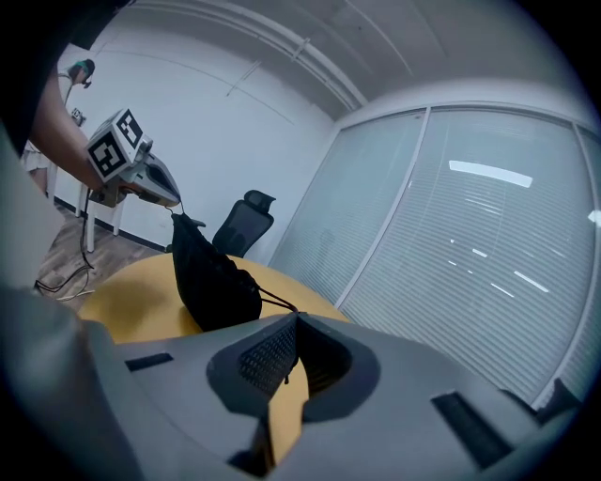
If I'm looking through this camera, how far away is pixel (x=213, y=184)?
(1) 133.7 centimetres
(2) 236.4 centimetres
1
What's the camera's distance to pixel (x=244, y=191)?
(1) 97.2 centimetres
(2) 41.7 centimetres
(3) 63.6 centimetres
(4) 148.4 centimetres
4
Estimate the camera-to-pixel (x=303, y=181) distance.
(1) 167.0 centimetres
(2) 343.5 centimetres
1
